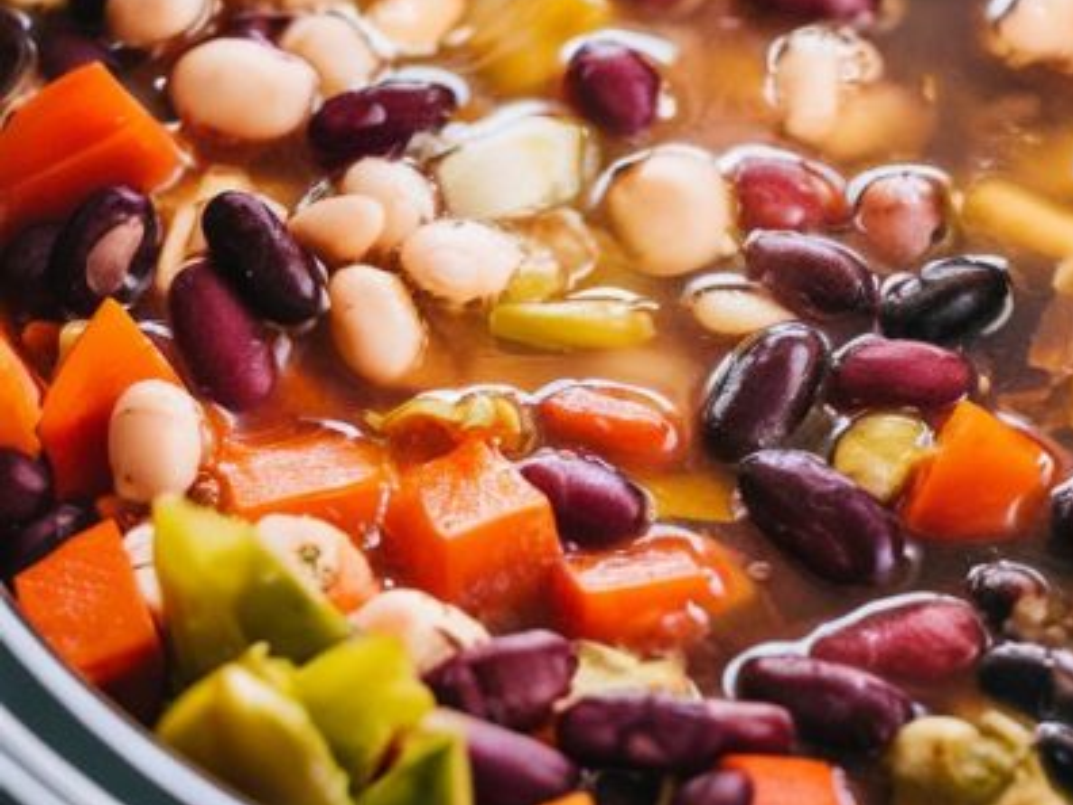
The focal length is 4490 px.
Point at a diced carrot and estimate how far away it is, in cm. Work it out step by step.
Location: (643, 589)
Edge pixels: (551, 603), (743, 573)
Span in pixels = √((743 - 551)² + (603 - 573)²) = 194 px
Real span ≈ 1.8 cm
Depth = focal length × real span / span in pixels = 4490 × 1.8 / 194 = 41.7 cm
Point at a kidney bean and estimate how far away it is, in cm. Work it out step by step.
Location: (670, 730)
Edge pixels: (559, 730), (792, 730)
Span in pixels = 792 - 559 = 233 px
Real span ≈ 2.0 cm
Depth = focal length × real span / span in pixels = 4490 × 2.0 / 233 = 38.5 cm
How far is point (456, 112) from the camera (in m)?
0.458
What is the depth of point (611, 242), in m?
0.446
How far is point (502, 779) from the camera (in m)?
0.372
